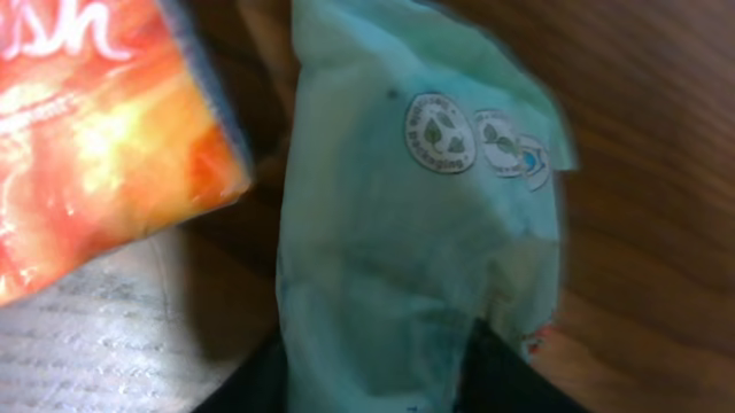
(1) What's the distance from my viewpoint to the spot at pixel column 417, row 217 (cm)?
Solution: 7.6 cm
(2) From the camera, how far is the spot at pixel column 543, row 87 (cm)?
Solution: 11.3 cm
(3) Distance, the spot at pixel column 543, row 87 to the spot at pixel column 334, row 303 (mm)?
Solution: 91 mm
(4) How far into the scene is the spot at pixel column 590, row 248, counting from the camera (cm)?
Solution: 13.0 cm
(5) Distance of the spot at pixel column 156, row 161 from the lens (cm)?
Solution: 5.8 cm
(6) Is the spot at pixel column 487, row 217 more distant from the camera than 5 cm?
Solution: yes
